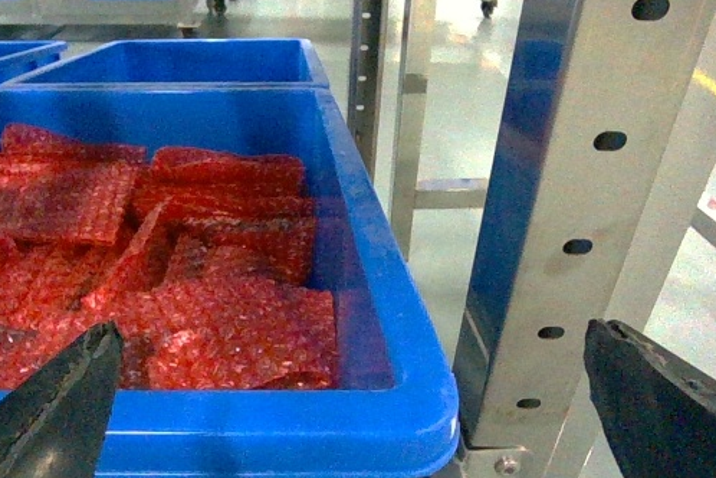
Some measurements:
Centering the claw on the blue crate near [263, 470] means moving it 18 mm left and 57 mm down.
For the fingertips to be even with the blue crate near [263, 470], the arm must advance 17 mm.
